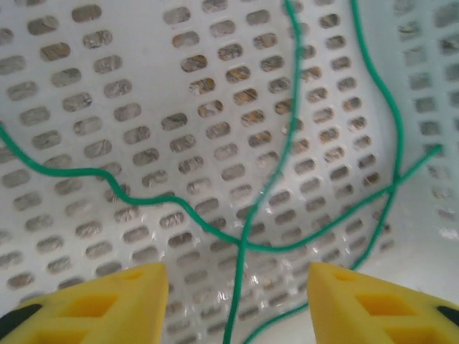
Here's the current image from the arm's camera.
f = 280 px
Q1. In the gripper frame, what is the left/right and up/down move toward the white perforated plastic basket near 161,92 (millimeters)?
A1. The gripper should go 30 millimeters left and 52 millimeters up.

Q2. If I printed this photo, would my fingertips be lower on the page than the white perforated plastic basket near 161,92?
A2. Yes.

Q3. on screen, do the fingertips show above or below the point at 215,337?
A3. The fingertips appear above the point at 215,337 in the picture.

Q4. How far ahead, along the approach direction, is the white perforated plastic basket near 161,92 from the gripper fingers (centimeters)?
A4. Approx. 4.5 centimeters.

